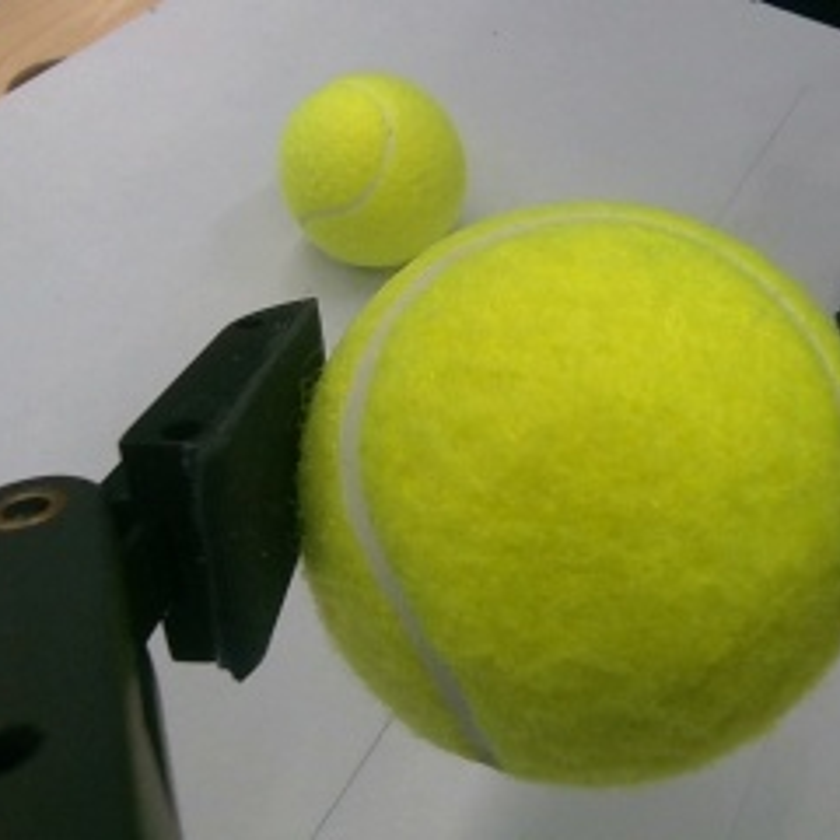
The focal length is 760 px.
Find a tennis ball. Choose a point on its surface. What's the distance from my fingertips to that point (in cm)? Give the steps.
Where the fingertips would meet: pixel (561, 387), depth ≈ 10.8 cm
Tennis ball: pixel (593, 488), depth ≈ 7.8 cm
Ahead = object depth − fingertip depth = 7.8 − 10.8 = -3.0 cm
Right of the fingertips ≈ 0.2 cm
Down from the fingertips ≈ 1.2 cm
Distance = √(ahead² + right² + down²) = √((-3.0)² + 0.2² + 1.2²) = 3.2 cm
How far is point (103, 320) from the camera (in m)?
0.272
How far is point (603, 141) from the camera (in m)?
0.346
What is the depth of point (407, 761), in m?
0.201
